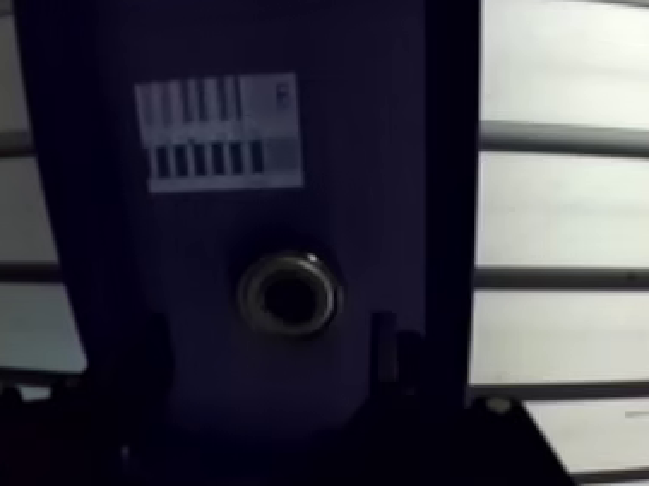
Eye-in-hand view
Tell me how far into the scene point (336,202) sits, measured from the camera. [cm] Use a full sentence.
Along the camera's viewing axis, point (336,202) is 20.3 cm out.
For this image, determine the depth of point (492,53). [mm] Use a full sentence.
The distance from the camera to point (492,53) is 186 mm.
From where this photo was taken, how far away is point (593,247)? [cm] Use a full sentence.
Relative to the camera, point (593,247) sits at a depth of 21.0 cm.
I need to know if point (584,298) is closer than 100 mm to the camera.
No.
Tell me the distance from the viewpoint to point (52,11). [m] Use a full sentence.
In camera coordinates, point (52,11) has a depth of 0.173 m.
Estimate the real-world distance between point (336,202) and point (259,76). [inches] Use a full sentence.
The 3D distance between point (336,202) and point (259,76) comes to 1.8 in.
